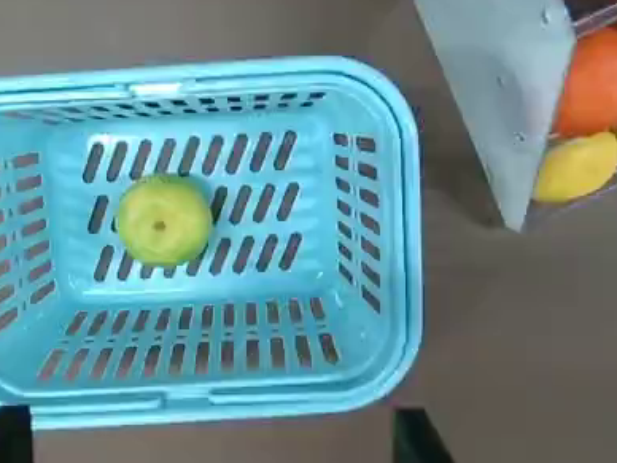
<question>If a tool sits on the left side of the green apple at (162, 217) in the camera's view and pushes it sideways, will the green apple move away from the gripper?</question>
<answer>no</answer>
<question>If the green apple were pushed directly toward the centre of the photo, which way would it move in the image, right or left?</question>
<answer>right</answer>
